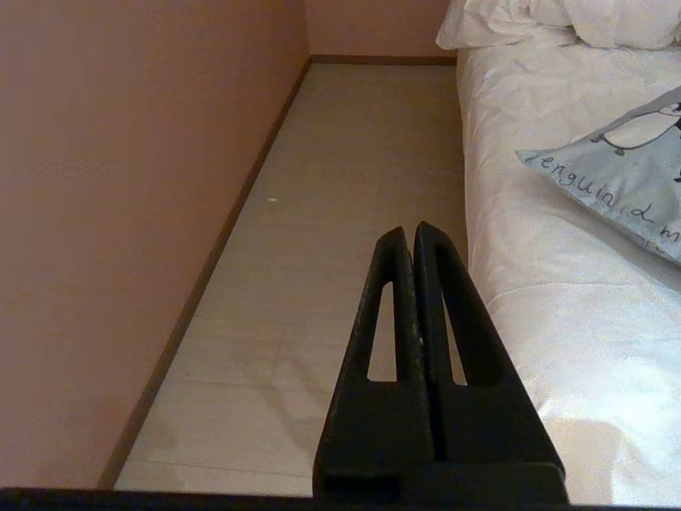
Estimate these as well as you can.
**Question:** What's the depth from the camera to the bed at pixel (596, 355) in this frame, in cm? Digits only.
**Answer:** 48.9

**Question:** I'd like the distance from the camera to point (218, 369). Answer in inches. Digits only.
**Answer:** 45.6

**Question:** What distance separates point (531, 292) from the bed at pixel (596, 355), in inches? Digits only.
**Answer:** 4.2

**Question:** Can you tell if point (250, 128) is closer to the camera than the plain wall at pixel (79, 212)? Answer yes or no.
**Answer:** no

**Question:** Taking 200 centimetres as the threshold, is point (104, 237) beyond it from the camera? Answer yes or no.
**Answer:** no

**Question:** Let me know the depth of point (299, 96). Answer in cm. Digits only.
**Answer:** 209.1

